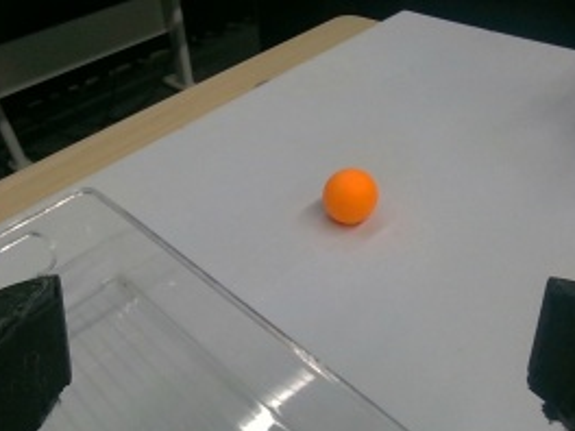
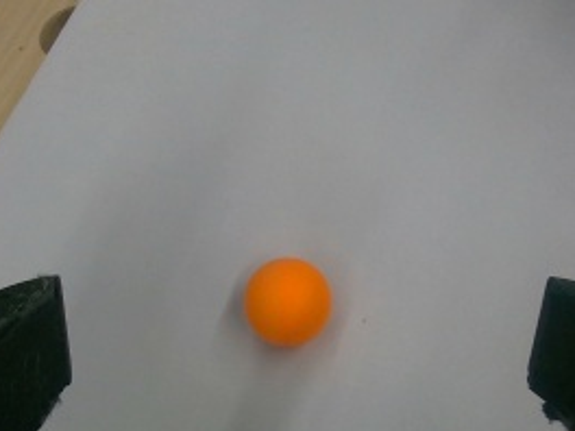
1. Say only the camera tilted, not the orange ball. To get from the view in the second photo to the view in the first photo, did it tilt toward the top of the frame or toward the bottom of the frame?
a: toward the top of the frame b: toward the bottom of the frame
b
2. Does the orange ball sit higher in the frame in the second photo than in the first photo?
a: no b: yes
a
